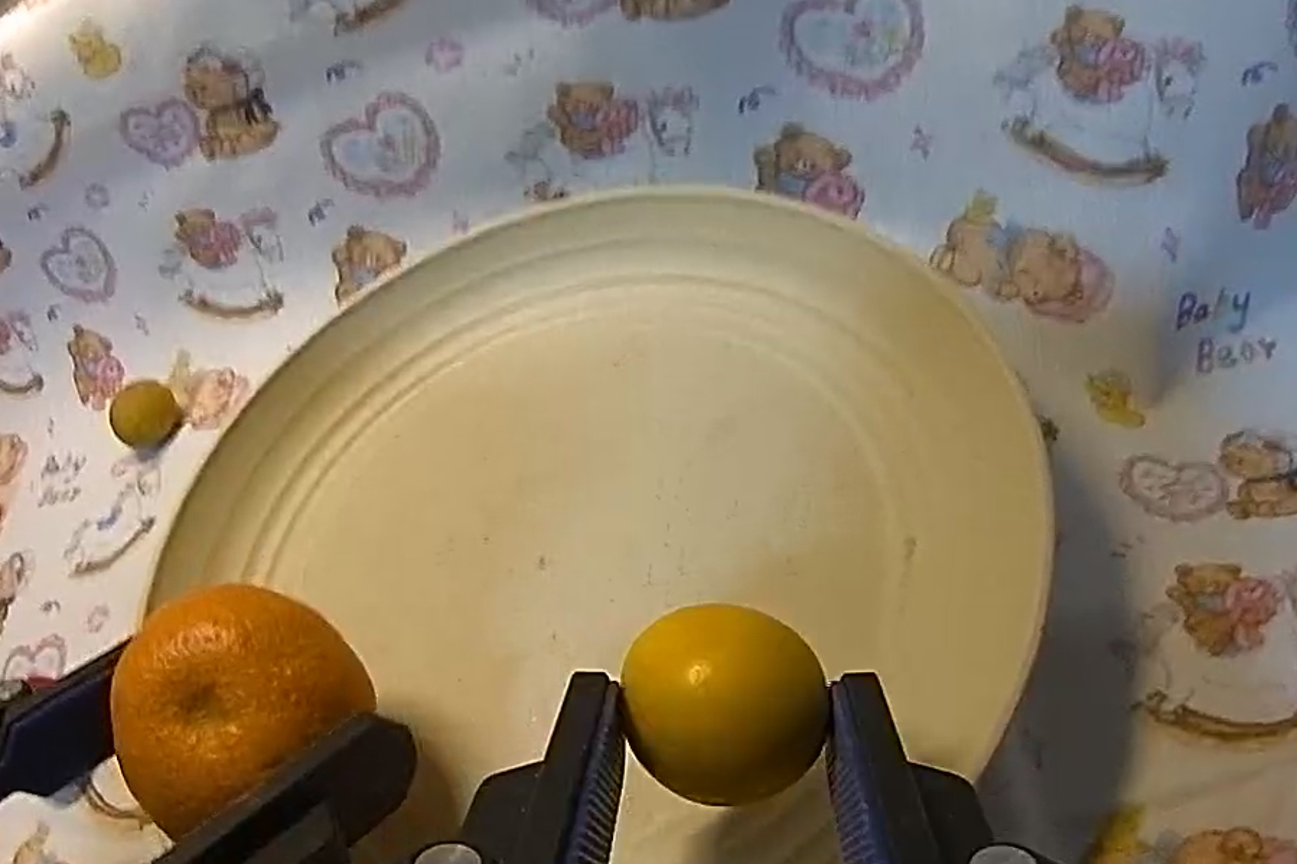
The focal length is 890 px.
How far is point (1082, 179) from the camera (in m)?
0.204
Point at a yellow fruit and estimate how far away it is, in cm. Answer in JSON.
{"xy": [727, 697], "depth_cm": 11.4}
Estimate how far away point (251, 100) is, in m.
0.208
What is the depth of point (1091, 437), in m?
0.211
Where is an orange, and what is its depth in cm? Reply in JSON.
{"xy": [231, 678], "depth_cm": 13.2}
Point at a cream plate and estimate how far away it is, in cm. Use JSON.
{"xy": [608, 411], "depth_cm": 20.6}
